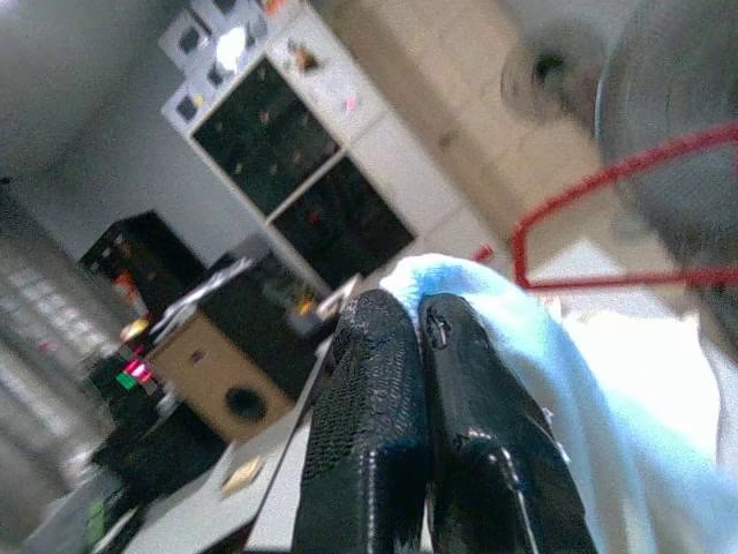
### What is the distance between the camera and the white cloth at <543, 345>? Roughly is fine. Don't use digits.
Ten centimetres

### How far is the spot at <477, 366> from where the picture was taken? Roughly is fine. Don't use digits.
Seven centimetres

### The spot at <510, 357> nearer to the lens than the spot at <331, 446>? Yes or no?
No

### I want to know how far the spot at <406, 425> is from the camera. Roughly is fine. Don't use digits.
Six centimetres

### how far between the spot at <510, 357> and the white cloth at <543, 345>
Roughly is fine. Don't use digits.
One centimetre

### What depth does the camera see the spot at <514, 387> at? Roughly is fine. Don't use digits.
Six centimetres

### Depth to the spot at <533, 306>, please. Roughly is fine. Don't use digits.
Ten centimetres

